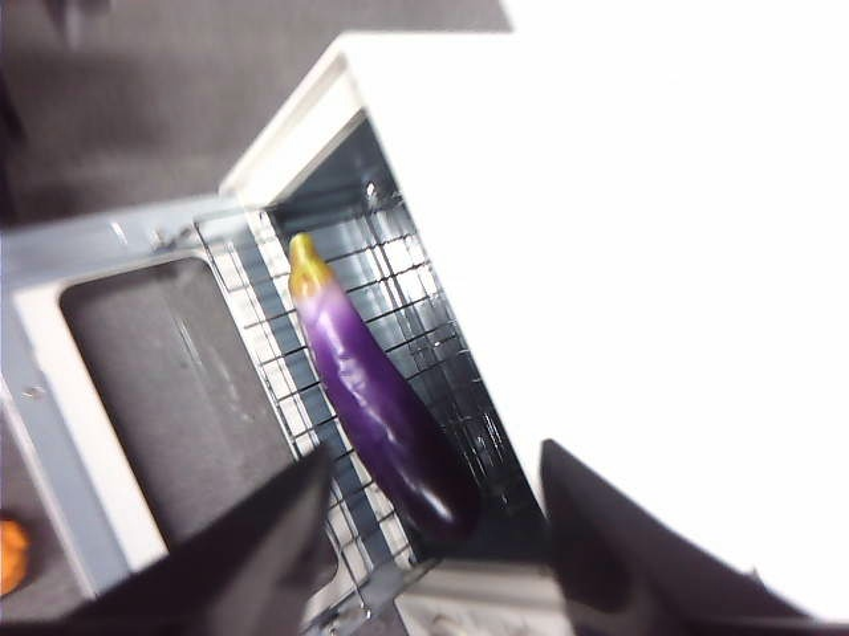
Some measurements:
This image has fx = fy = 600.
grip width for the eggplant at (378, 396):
43 mm
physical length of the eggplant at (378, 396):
178 mm
